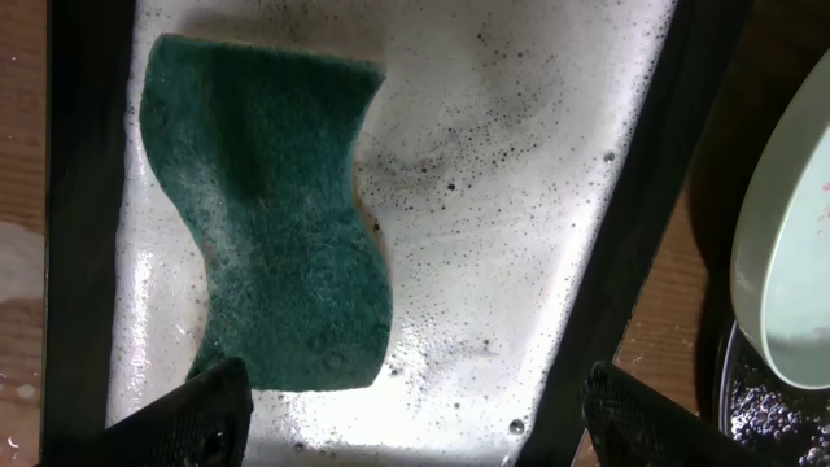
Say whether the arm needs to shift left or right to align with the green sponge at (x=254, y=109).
Left
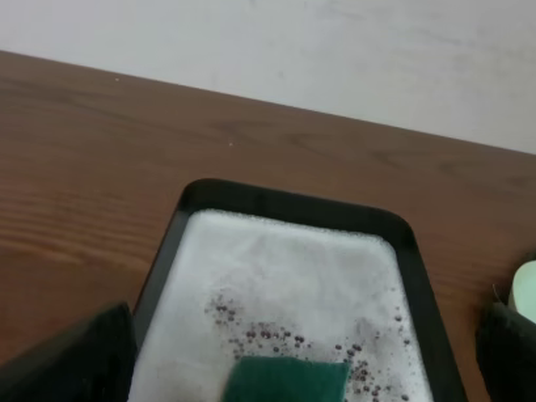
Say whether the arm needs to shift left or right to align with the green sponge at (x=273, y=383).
Left
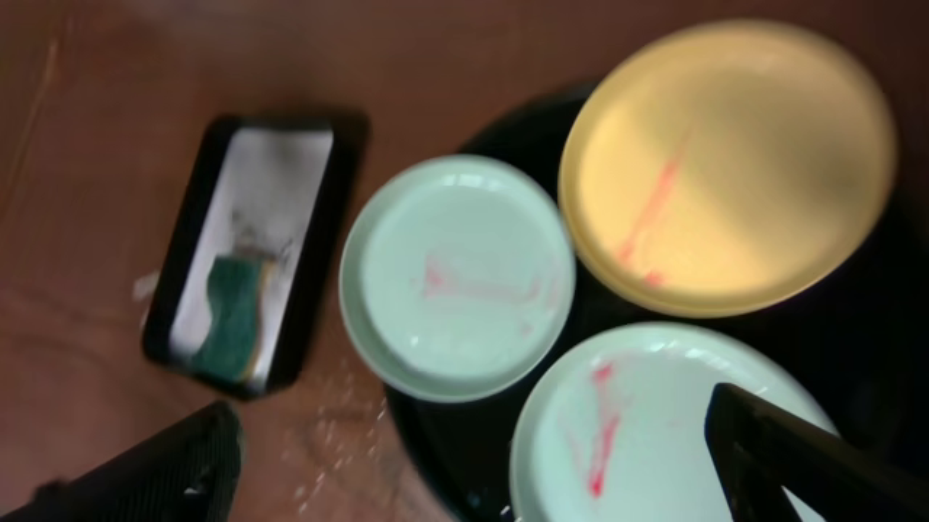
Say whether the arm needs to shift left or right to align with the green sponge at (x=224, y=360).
Left
